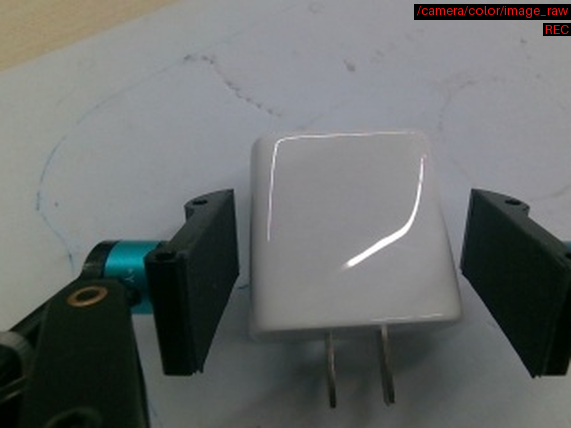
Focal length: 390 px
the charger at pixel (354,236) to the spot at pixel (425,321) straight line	0.022 m.
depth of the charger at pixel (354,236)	0.081 m.
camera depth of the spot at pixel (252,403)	0.097 m.
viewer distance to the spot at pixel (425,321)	0.075 m.
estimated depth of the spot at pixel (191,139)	0.130 m.
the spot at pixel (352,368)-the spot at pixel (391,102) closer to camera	The spot at pixel (352,368).
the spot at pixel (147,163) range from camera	0.127 m.
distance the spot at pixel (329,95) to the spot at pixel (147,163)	0.065 m.
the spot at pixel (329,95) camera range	0.135 m.
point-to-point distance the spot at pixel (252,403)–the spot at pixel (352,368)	0.027 m.
